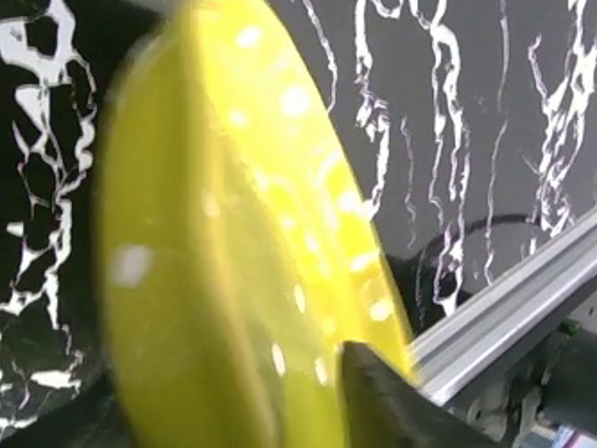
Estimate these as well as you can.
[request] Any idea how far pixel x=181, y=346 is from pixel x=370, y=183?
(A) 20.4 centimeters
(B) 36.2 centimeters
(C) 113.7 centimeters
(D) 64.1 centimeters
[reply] A
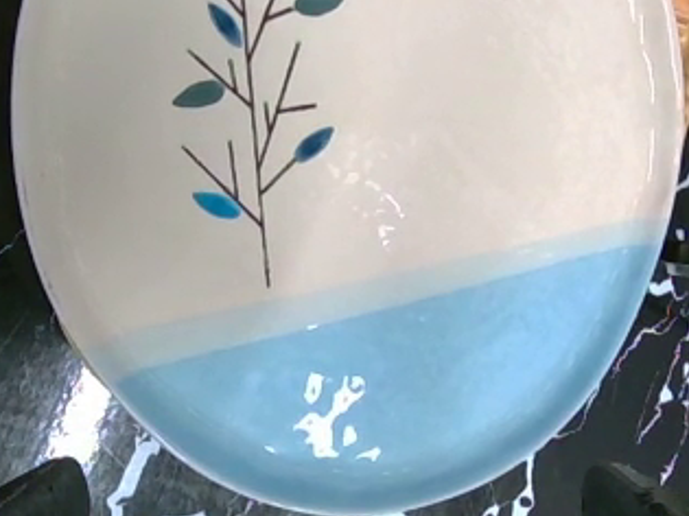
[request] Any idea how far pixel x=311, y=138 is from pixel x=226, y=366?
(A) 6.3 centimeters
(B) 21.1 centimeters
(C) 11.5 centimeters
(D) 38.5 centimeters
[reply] A
